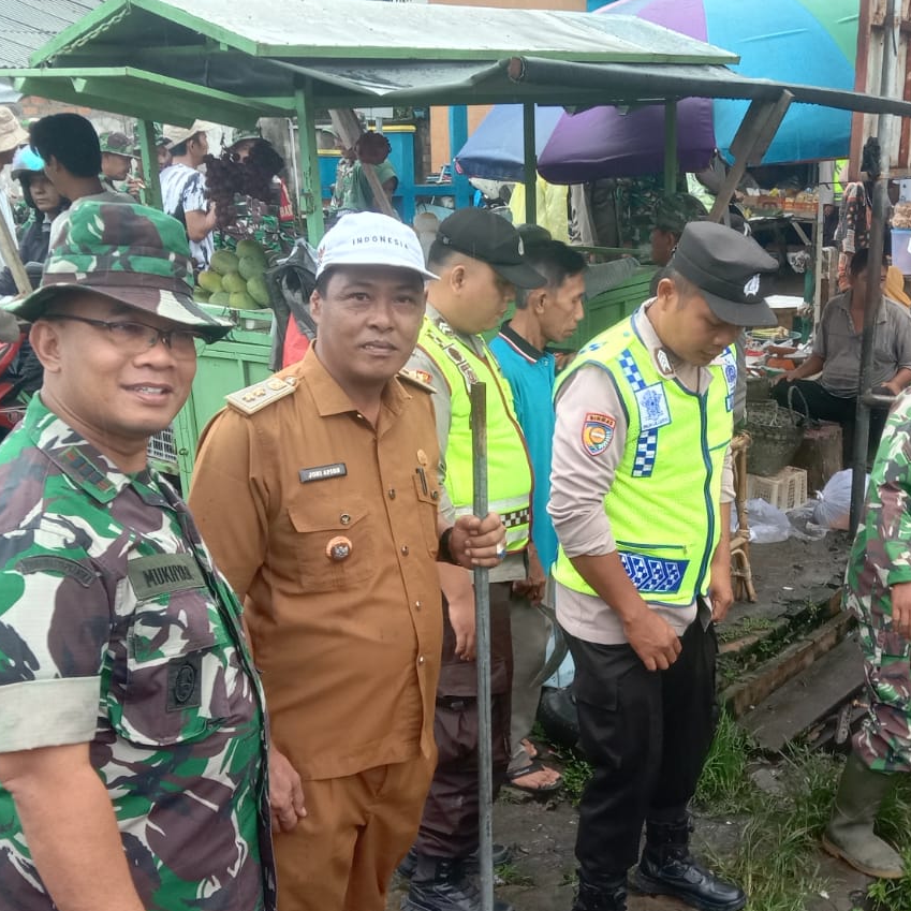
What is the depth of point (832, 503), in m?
7.074
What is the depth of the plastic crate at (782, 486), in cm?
732.8
